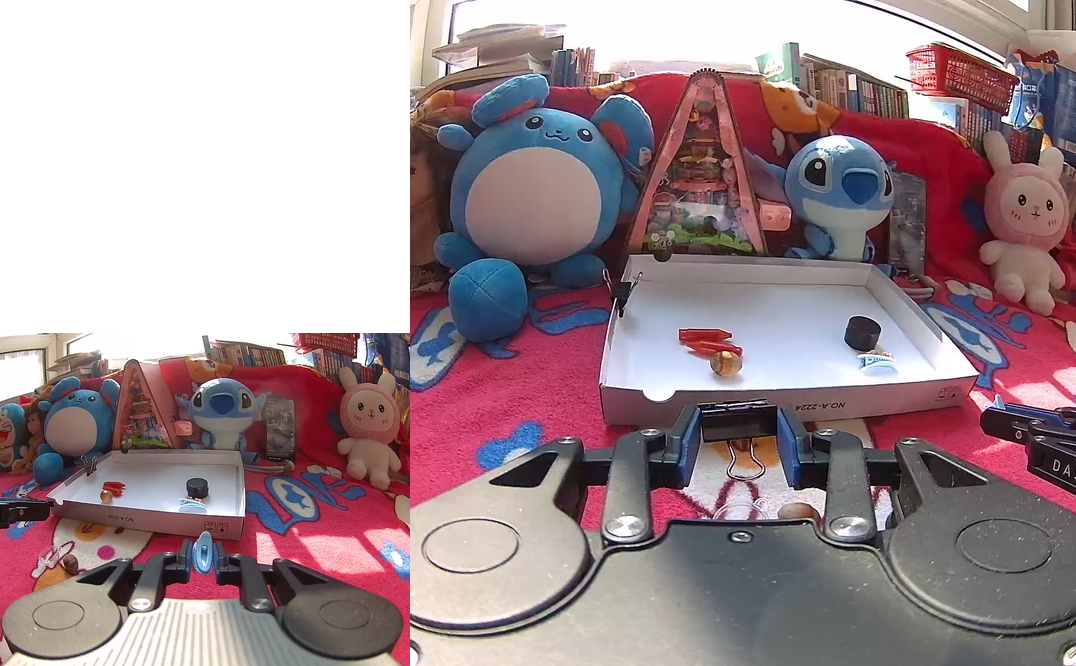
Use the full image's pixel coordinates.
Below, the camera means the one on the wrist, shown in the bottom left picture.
Looking through the camera, the surface at 164,378 is about 45.7 cm away.
Subtracting the depth of the surface at 366,486 from that of the surface at 80,394 gives 6.3 cm.
As for the surface at 170,528 and the surface at 208,386, the farther away is the surface at 208,386.
A straight line from the surface at 161,390 to the surface at 209,364 would be 14.6 cm long.
The camera's distance to the surface at 161,390 comes out to 42.3 cm.
Measured in 3D, the distance from the surface at 80,394 to the surface at 170,528 is 42.2 cm.
